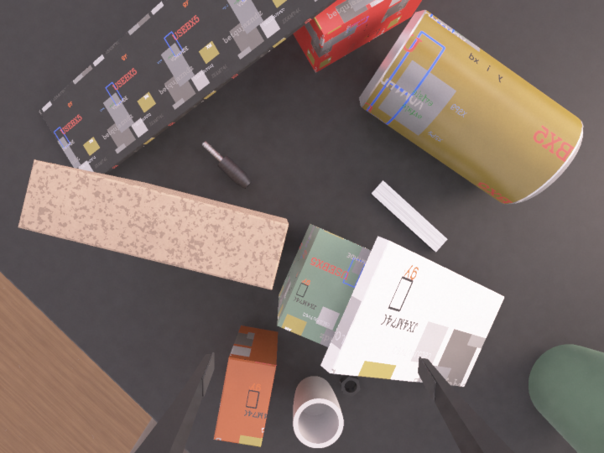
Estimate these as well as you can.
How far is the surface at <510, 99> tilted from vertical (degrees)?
about 80 deg
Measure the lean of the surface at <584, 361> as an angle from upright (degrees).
about 7 deg
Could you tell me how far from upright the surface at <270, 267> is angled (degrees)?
about 89 deg
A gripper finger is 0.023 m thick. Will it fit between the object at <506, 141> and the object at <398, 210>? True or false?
true
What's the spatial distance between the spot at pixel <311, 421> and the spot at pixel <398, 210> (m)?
about 0.158 m
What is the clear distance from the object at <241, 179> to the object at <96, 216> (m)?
about 0.013 m
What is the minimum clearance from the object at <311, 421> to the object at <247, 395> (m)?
about 0.018 m
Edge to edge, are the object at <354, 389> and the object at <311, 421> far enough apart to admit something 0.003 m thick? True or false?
true
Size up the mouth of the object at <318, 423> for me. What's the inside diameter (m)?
about 0.026 m
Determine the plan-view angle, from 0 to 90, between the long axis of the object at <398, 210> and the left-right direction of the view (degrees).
about 42 deg
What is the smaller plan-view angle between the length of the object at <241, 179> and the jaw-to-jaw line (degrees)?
about 42 deg
